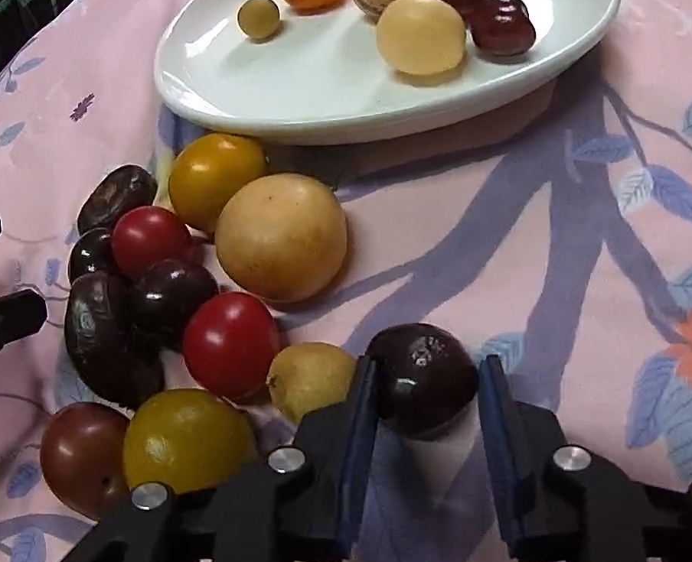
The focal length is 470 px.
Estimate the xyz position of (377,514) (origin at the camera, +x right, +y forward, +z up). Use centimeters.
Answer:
(0.6, 12.1, -6.6)

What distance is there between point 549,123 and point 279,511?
0.572 feet

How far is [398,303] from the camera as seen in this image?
153 millimetres

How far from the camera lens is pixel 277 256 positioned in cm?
14.4

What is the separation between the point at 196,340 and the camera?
0.437 ft

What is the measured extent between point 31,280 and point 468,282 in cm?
22.3

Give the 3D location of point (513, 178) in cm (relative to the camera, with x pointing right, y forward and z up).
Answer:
(6.2, 16.5, 3.8)

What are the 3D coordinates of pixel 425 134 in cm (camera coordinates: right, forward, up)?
(3.2, 18.6, 6.1)

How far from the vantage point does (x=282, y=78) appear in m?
0.226

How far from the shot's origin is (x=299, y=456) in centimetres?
8.4

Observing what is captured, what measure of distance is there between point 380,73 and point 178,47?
12.8 centimetres

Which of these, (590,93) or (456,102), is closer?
(456,102)

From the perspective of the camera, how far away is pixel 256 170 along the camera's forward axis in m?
0.171

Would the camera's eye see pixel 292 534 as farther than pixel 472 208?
No

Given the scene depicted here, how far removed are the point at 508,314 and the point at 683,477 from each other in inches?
2.91

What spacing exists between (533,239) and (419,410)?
2.86 inches

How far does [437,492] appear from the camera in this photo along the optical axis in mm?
120

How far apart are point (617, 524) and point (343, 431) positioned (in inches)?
2.19

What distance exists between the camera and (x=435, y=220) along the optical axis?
0.542ft

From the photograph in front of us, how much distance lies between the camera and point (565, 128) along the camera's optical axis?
0.560 ft

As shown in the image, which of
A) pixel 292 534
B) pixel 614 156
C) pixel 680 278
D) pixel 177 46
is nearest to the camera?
pixel 292 534

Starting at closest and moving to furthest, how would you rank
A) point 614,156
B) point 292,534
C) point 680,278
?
point 292,534, point 680,278, point 614,156

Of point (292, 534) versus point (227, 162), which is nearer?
point (292, 534)
